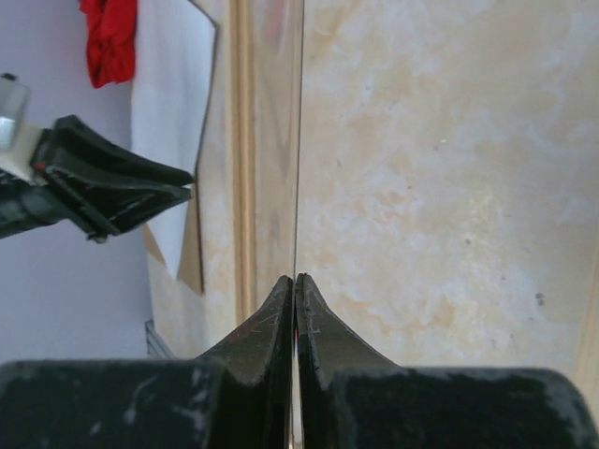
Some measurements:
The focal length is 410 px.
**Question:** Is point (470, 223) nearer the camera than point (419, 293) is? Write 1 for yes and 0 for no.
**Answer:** 1

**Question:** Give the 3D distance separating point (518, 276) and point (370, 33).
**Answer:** around 0.169 m

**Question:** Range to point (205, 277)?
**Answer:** around 0.549 m

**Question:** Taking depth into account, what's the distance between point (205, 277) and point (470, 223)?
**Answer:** around 0.407 m

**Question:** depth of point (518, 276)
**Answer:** around 0.193 m

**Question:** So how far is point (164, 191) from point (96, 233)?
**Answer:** around 0.076 m

